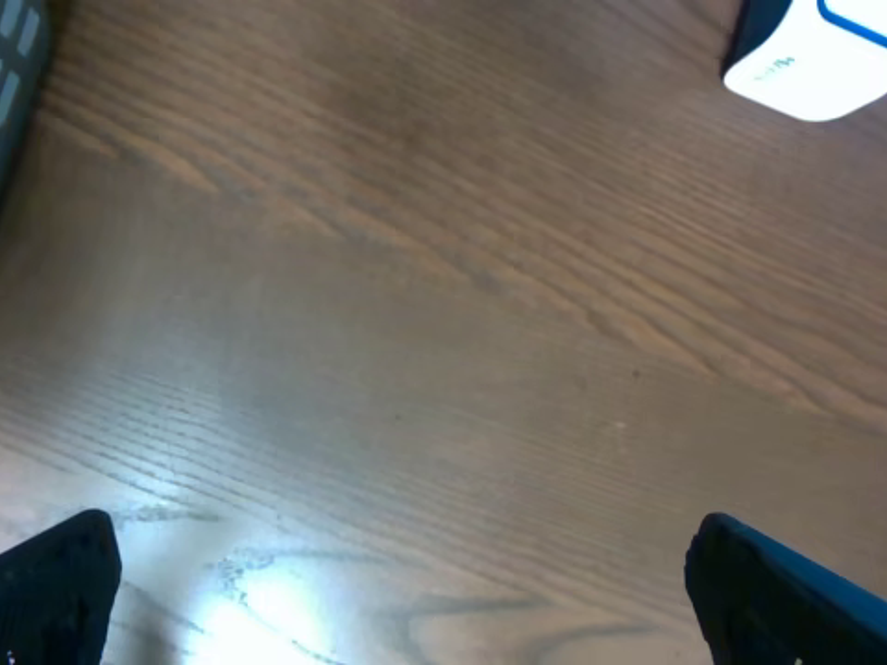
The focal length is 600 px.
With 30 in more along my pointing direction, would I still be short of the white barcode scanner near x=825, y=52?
no

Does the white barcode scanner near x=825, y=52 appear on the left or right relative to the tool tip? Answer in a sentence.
The white barcode scanner near x=825, y=52 is positioned to the gripper's right.

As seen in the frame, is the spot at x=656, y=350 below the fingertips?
No.

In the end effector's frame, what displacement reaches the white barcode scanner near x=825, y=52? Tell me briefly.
Go 9.9 in right, 2.6 in up and 12.5 in forward.

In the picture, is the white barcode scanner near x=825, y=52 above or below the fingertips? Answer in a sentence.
The white barcode scanner near x=825, y=52 appears above the fingertips in the picture.

